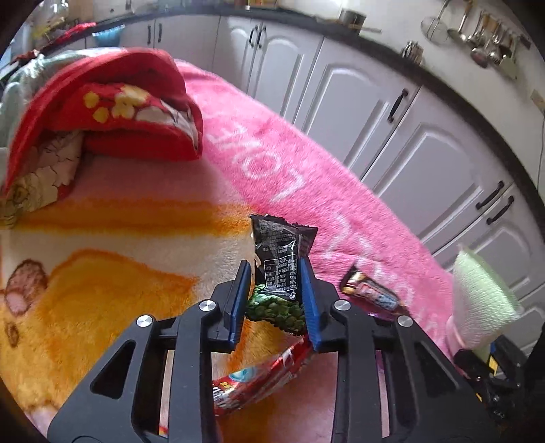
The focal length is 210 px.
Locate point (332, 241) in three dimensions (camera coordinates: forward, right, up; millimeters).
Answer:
(181, 54, -21)

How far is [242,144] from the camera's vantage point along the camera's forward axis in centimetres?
22.7

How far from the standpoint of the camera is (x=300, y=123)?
0.858 metres

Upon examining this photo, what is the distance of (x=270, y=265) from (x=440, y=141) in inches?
24.98

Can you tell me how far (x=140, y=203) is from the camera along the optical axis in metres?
0.154

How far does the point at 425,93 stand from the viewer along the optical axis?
403 mm

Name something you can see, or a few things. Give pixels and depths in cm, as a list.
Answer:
- red cushion (112, 109): 11.5 cm
- candy bar wrapper (371, 293): 14.4 cm
- red wrapper (258, 378): 8.7 cm

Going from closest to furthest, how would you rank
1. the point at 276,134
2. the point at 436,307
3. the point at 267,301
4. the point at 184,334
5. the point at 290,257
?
the point at 184,334 → the point at 267,301 → the point at 290,257 → the point at 436,307 → the point at 276,134

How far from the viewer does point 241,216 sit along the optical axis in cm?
17.2

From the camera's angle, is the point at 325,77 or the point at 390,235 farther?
the point at 325,77

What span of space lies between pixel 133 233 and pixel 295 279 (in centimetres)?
12.6

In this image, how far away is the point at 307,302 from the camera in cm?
8.8

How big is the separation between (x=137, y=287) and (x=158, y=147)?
11.6 cm

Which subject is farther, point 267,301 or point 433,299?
point 433,299

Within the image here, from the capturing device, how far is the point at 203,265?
141mm

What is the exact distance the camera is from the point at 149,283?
122mm

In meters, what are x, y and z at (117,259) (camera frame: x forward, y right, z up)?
(0.123, -0.116, -0.031)

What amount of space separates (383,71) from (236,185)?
0.638 meters
